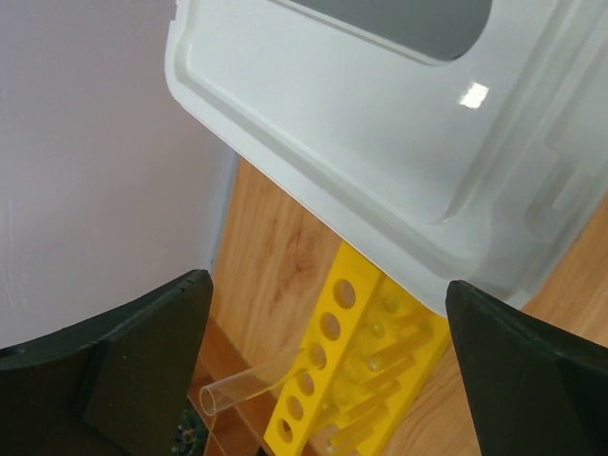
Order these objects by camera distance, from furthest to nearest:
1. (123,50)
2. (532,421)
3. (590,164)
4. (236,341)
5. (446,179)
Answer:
(236,341), (123,50), (446,179), (590,164), (532,421)

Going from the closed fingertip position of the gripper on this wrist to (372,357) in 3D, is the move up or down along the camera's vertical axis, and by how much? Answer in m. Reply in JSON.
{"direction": "down", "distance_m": 0.073}

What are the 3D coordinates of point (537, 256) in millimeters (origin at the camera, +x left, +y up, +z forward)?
(-82, -10, 139)

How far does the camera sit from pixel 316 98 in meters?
0.201

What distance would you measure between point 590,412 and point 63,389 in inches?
3.47

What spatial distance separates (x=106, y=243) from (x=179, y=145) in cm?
14.9

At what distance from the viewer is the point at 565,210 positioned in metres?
0.130

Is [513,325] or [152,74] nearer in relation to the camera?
[513,325]

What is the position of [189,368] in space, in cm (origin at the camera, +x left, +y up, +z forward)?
(3.6, -4.5, 13.2)

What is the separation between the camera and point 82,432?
3.01 inches

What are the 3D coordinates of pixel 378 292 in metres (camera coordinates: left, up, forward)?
(-0.052, -0.045, 0.282)

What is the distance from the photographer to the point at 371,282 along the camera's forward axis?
27.2 centimetres

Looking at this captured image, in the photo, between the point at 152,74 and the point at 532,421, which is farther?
the point at 152,74

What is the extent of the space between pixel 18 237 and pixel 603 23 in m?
0.518

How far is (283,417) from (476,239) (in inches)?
11.10

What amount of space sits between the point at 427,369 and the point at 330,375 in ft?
0.294

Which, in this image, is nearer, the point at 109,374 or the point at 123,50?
the point at 109,374

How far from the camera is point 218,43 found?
10.29 inches

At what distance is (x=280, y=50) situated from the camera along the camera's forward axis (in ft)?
0.710

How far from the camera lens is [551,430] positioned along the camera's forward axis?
7.5 cm

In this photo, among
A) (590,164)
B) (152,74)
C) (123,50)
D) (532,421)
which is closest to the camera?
(532,421)

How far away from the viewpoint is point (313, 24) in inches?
7.75

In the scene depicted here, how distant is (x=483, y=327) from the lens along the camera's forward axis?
0.110 meters

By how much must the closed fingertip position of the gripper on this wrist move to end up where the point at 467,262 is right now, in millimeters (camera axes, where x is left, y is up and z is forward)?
(-55, 7, 7)

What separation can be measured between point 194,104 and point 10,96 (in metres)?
0.218

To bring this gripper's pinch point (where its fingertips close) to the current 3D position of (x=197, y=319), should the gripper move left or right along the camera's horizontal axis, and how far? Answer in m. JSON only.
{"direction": "left", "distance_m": 0.044}

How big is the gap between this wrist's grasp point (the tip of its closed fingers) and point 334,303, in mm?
156
